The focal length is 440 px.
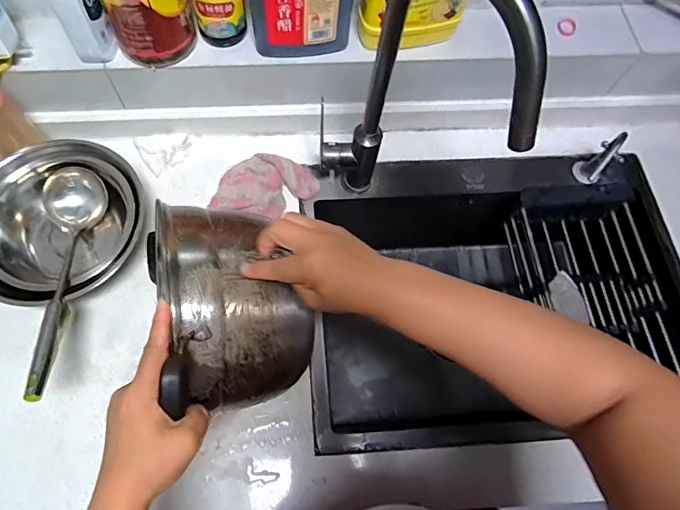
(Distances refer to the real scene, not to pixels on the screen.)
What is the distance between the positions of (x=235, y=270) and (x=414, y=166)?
17.55 inches

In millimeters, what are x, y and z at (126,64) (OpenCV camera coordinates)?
(-312, -277, 614)

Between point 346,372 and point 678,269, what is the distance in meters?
0.54

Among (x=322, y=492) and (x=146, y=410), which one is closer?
(x=146, y=410)

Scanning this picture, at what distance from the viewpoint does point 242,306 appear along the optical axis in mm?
403

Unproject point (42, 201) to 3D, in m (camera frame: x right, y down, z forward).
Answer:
(-0.438, -0.078, 0.609)

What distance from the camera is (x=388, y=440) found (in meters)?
0.60

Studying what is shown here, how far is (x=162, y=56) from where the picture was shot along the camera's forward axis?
0.59 metres

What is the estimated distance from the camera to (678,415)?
299 millimetres

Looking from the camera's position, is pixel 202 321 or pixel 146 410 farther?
pixel 202 321

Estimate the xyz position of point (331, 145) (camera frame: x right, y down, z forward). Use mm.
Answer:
(-14, -161, 648)

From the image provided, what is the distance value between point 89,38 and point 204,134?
0.734 ft

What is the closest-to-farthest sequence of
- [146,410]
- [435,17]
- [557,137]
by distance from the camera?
[146,410], [435,17], [557,137]

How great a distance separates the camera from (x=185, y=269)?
387mm

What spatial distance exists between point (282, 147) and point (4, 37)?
1.357 feet

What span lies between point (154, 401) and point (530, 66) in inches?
15.51

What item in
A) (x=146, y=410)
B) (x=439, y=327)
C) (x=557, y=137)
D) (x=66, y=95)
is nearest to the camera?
(x=146, y=410)

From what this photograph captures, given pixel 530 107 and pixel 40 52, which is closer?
pixel 530 107

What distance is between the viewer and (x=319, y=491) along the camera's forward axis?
557mm

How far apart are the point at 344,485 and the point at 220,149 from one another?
54.5 centimetres

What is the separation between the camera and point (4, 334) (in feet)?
1.86

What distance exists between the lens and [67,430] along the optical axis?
0.55m

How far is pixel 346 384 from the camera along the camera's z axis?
0.80 meters
